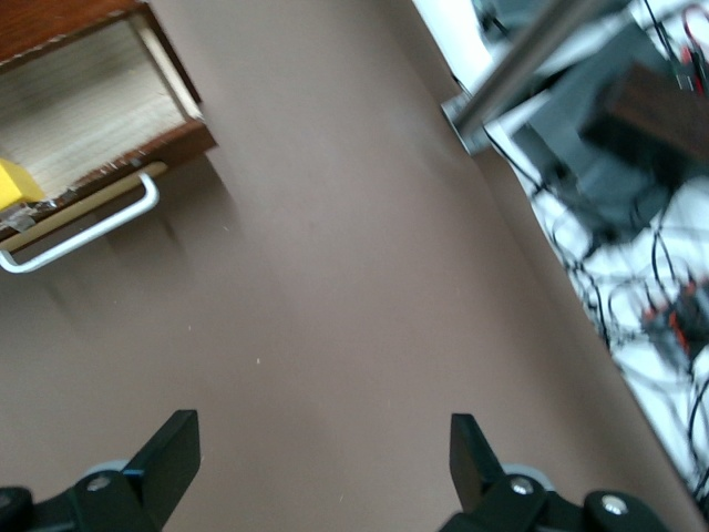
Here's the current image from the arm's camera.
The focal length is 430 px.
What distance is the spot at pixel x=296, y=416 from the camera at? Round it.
23 in
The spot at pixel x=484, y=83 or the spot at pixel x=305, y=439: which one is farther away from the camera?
the spot at pixel x=305, y=439
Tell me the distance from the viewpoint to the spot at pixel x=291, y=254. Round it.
24 in
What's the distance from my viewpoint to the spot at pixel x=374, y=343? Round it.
24 in
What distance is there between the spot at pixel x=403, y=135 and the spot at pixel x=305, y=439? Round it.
18 in
